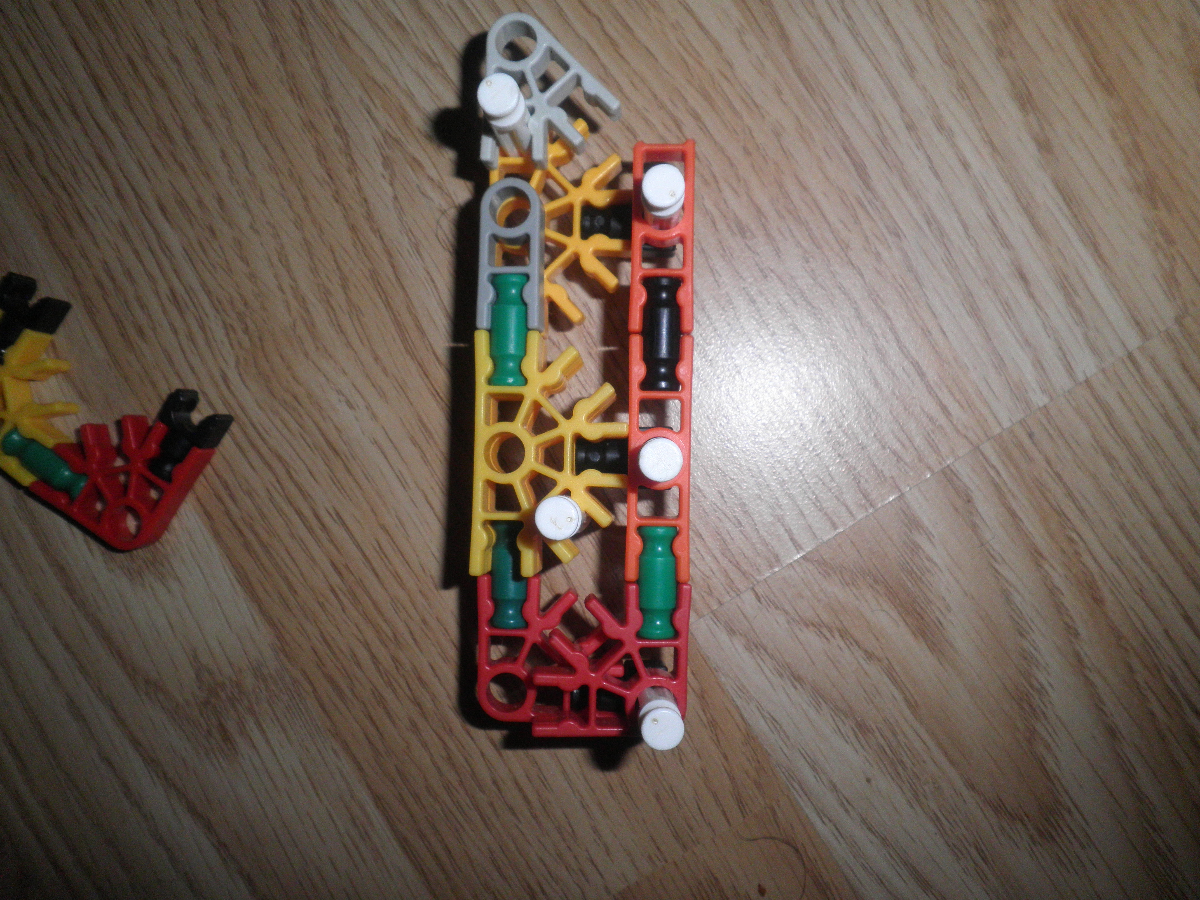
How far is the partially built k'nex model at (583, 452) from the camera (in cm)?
14.4
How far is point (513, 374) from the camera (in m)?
0.13
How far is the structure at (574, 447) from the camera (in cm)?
14.4
